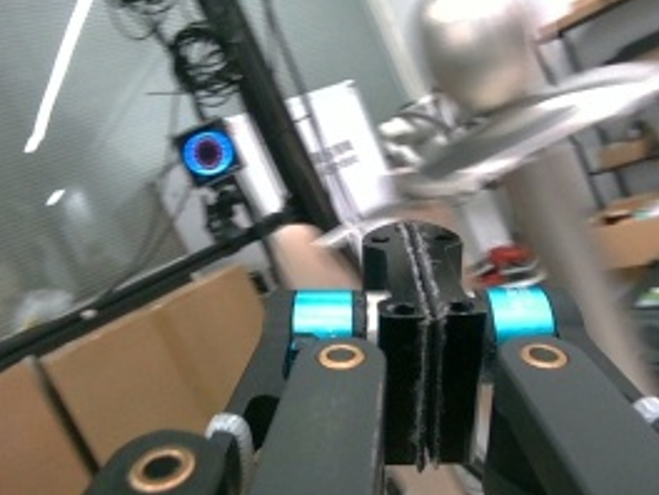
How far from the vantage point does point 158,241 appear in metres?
2.693

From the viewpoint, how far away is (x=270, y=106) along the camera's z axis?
138.3cm

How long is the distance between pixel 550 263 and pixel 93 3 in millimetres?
3169

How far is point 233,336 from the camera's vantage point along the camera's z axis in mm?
2028

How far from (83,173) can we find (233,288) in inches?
43.64

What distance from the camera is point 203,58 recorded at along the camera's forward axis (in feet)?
4.321

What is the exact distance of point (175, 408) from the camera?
1.865m

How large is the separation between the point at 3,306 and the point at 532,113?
271.7 cm

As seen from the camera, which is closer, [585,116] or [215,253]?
[585,116]

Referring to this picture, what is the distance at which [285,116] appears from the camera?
4.591ft

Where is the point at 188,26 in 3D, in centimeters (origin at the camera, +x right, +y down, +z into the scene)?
(-33.4, -52.6, 130.4)

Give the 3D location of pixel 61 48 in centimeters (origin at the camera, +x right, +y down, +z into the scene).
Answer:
(-129.9, -96.3, 267.6)

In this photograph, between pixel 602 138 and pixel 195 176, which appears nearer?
pixel 195 176

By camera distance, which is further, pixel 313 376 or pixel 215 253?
pixel 215 253

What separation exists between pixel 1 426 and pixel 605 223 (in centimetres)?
255.4

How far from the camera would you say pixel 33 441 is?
1650 mm

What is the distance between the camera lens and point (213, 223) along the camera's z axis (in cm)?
133.8
